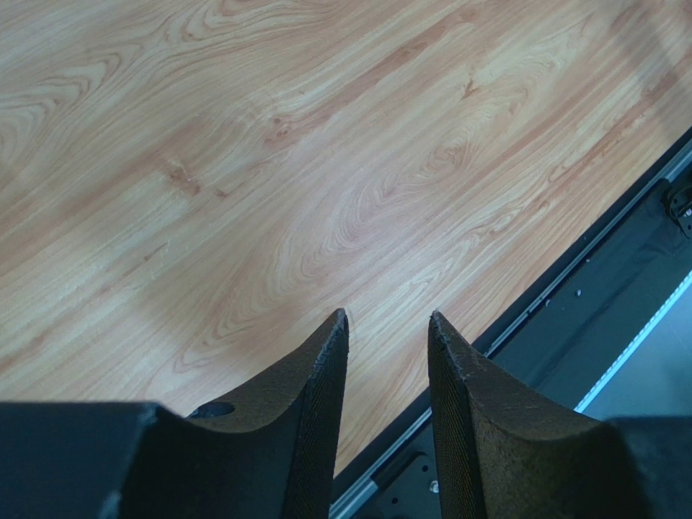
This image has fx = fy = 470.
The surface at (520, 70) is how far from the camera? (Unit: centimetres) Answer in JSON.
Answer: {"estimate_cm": 47.6}
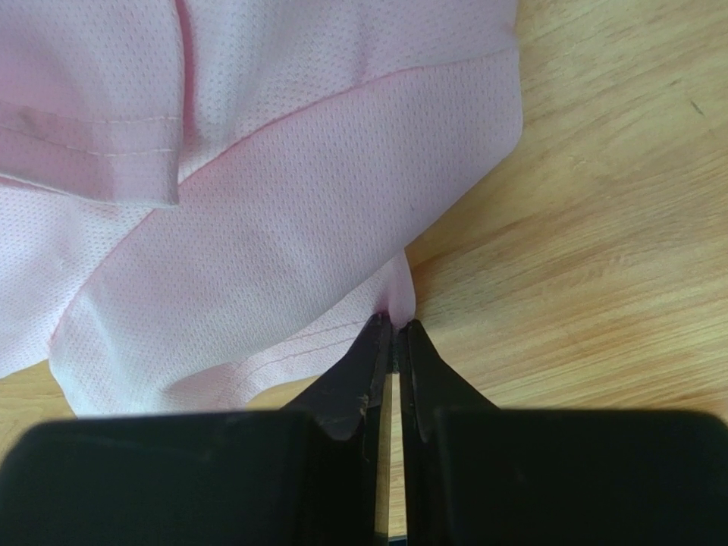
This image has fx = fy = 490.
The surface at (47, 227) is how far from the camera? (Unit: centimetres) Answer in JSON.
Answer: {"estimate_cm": 14.0}
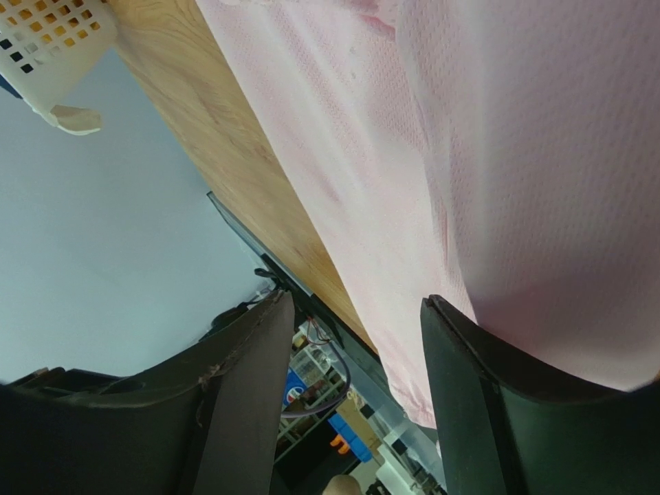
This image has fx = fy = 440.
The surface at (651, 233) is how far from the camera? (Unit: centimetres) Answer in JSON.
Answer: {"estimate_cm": 8.6}
